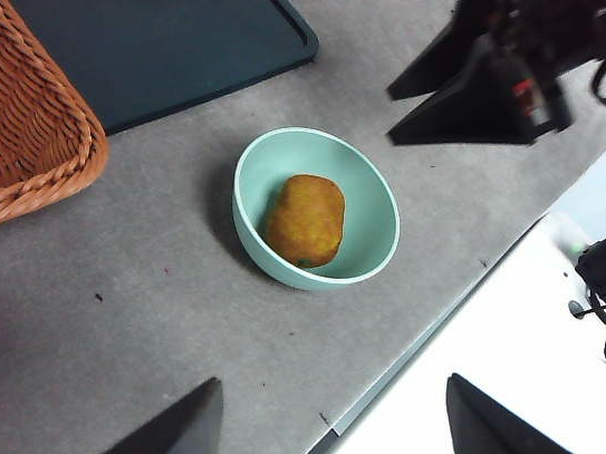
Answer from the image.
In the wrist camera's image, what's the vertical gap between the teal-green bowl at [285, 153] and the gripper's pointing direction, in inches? 0.8 inches up.
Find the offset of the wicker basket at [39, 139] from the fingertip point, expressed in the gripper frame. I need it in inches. 6.8 inches to the left, then 1.5 inches up, then 7.7 inches forward.
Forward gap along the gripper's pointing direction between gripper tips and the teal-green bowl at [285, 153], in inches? About 10.9 inches.
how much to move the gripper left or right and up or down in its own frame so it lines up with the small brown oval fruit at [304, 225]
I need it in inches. 0.9 inches to the left, then 0.8 inches down.
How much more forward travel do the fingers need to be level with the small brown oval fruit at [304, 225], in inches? About 8.6 inches.
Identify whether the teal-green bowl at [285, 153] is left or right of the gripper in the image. Left.
